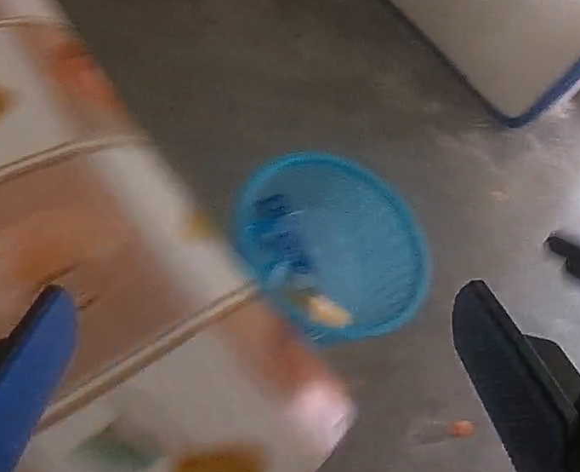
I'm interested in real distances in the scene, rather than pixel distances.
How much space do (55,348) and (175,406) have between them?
0.10 meters

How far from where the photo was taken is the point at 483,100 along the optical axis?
133.8cm

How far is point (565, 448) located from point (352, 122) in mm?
1035

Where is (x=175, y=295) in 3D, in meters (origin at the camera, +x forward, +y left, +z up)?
(0.216, 0.048, -0.025)

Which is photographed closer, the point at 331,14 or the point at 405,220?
the point at 405,220

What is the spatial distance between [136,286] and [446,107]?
46.82 inches

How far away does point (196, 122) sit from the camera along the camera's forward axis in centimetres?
89.3

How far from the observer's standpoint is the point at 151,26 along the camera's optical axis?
973 mm

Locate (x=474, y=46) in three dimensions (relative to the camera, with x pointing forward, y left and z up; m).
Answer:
(1.287, -0.506, 0.495)

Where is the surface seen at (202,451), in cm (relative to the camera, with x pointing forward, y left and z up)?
(18.6, 3.2, -8.3)

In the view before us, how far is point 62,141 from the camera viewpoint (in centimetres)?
22.9

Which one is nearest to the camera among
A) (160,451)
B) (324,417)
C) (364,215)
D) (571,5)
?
(160,451)

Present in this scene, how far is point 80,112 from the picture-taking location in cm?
24.5

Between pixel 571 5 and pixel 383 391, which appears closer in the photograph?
pixel 383 391

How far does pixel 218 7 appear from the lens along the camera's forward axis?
1093mm

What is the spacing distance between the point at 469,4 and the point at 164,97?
0.87 m

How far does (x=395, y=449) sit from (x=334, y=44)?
905 millimetres

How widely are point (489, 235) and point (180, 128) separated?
66.9 centimetres

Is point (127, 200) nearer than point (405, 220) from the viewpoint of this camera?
Yes

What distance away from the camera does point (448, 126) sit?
1.21 meters

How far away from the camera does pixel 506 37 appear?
1.22m

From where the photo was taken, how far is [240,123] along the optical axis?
936mm

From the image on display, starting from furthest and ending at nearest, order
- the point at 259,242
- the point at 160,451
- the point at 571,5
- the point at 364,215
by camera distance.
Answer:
the point at 571,5 > the point at 364,215 > the point at 259,242 > the point at 160,451
